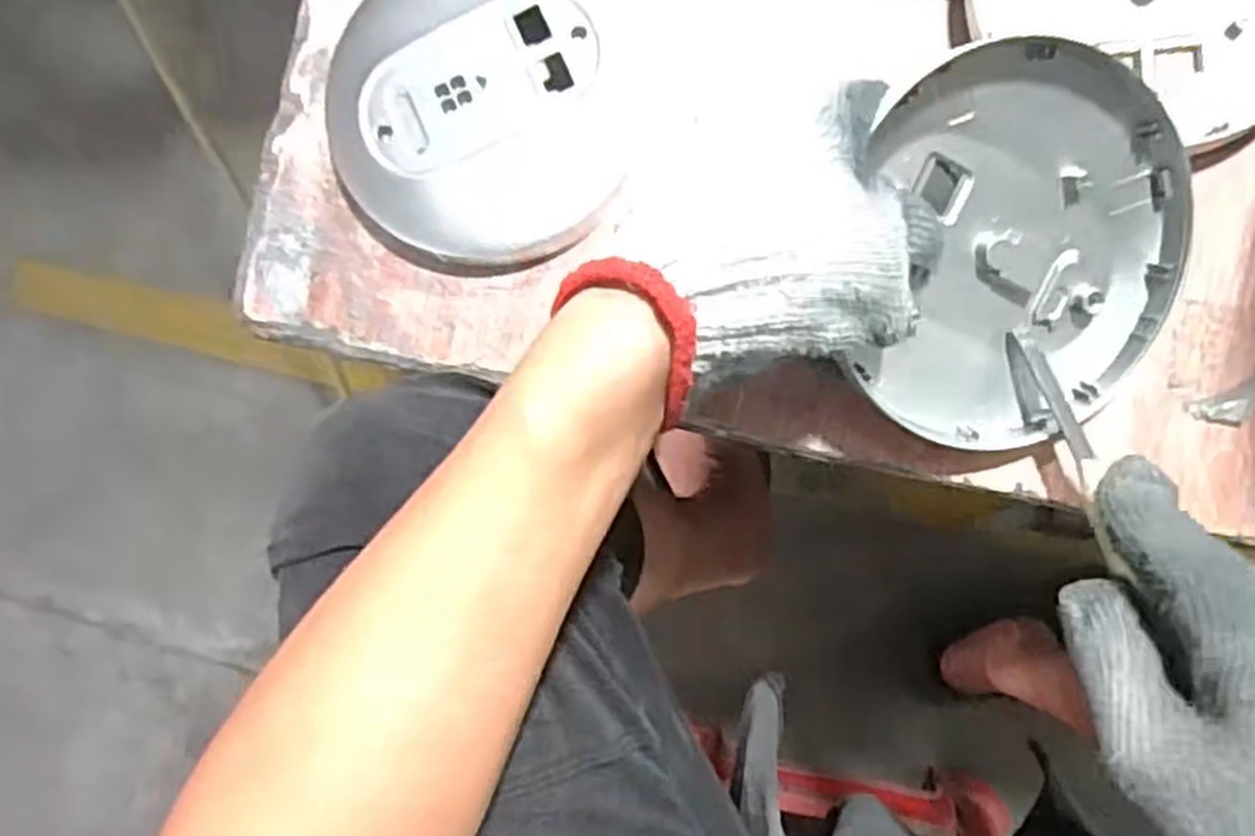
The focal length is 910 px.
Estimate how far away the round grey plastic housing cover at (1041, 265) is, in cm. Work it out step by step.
Edges: (1014, 37), (1014, 450)
True size ≈ 14.8 cm
Size in the image = 450 - 37 = 413 px
Distance from the camera = focal length × true size / size in the image = 910 × 14.8 / 413 = 32.6 cm
